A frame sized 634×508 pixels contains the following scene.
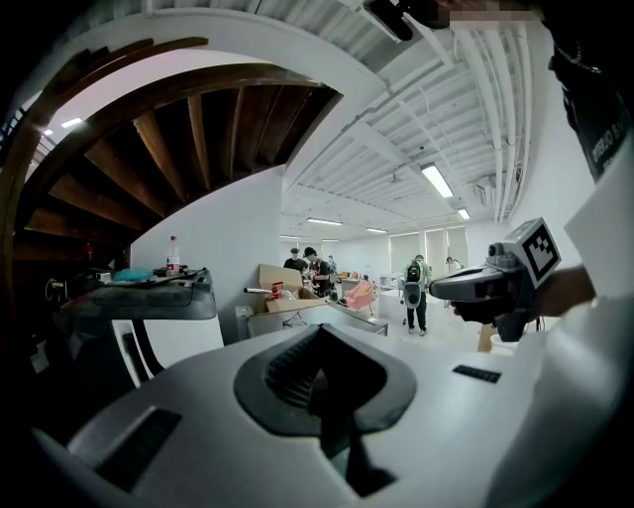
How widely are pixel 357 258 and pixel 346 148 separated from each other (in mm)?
5271

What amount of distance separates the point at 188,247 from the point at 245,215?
0.742 metres

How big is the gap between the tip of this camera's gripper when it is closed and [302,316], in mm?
848

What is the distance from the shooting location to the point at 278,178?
6.365 ft

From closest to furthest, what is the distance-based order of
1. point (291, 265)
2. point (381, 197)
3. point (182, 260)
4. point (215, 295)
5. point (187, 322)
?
point (187, 322)
point (182, 260)
point (215, 295)
point (381, 197)
point (291, 265)

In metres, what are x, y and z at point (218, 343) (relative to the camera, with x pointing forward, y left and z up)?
(0.508, 0.419, -0.388)

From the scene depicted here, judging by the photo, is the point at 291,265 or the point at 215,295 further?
the point at 291,265

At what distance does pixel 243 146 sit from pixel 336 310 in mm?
1657

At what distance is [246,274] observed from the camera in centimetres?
170.4

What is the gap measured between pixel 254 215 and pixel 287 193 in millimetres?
1119

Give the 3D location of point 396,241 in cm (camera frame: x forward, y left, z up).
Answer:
(594.2, -341.2, 47.3)

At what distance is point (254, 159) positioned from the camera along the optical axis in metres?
1.397

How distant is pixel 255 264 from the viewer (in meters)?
1.771

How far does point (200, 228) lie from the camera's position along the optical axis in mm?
1388

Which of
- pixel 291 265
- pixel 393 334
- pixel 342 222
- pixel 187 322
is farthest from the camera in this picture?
pixel 342 222

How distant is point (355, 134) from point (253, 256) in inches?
69.48

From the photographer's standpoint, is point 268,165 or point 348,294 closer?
point 268,165

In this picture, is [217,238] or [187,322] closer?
[187,322]

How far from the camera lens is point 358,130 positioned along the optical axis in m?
1.223

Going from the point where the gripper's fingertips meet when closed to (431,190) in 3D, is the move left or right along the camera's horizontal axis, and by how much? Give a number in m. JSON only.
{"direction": "right", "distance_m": 2.098}

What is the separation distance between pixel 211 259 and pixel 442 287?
187.7 centimetres

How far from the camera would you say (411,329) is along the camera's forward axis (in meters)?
2.439

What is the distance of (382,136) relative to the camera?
4.671 ft

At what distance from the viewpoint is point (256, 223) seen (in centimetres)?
177.3

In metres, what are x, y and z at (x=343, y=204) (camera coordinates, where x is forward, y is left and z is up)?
(3.745, -0.679, 1.243)

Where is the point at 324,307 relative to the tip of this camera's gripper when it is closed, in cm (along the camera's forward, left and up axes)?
(94.3, -4.5, -34.6)

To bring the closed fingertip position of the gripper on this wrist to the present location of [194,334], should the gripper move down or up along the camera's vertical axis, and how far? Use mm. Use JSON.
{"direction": "down", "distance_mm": 237}
